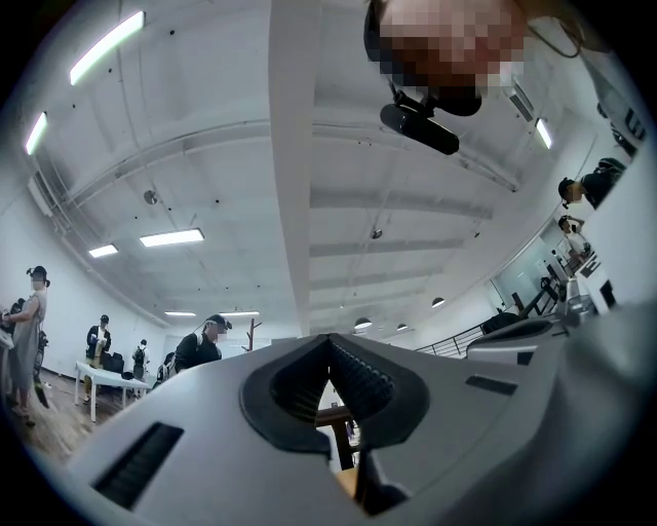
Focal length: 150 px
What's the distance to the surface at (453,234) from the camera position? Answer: Around 398.5 centimetres
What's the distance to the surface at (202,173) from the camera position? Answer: Around 175.8 centimetres
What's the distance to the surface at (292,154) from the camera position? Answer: Around 72.6 centimetres
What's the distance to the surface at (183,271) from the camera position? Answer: Around 333.5 centimetres
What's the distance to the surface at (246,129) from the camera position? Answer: Around 136.5 centimetres
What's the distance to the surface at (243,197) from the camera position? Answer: Around 227.6 centimetres
